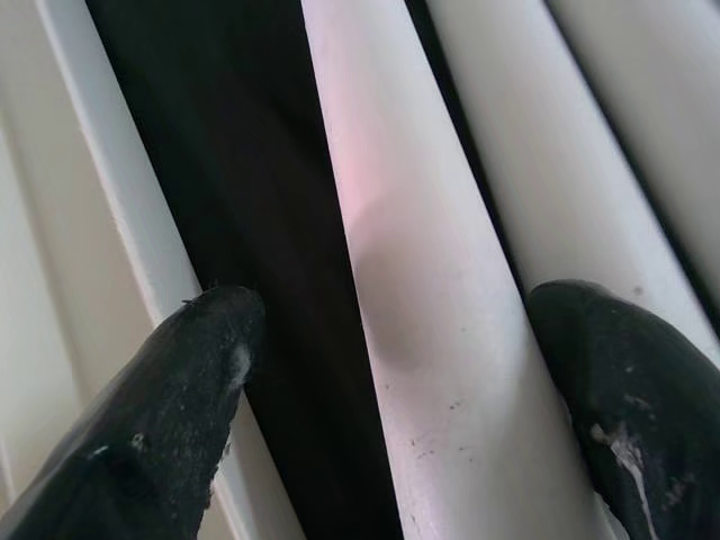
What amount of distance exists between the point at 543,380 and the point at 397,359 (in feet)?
0.090

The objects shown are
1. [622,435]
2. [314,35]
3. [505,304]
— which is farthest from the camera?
[314,35]

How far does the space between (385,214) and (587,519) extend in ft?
0.220

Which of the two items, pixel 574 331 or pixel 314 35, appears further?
pixel 314 35

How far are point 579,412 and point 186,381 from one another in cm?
6.1

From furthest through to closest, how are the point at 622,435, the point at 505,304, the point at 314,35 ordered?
the point at 314,35, the point at 505,304, the point at 622,435

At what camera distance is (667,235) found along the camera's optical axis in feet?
0.345

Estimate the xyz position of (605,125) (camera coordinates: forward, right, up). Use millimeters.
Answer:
(107, 58, 33)

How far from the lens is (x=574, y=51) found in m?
0.120

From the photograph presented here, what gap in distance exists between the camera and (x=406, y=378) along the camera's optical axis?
8.8cm

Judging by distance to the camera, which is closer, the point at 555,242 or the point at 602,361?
the point at 602,361

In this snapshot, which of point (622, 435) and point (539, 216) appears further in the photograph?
point (539, 216)

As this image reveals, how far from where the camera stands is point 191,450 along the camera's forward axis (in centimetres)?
6.5

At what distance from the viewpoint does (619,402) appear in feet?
0.216

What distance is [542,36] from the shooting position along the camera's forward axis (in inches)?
4.58

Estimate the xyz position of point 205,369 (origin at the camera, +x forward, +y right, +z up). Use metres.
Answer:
(0.070, -0.024, -0.016)

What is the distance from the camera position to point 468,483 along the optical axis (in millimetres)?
78

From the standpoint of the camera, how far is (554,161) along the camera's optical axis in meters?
0.105

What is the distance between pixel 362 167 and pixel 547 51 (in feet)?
0.185

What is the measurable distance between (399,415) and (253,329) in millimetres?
34

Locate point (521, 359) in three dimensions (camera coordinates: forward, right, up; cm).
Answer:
(8.5, 3.0, -1.8)

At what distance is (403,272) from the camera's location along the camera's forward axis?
94 mm
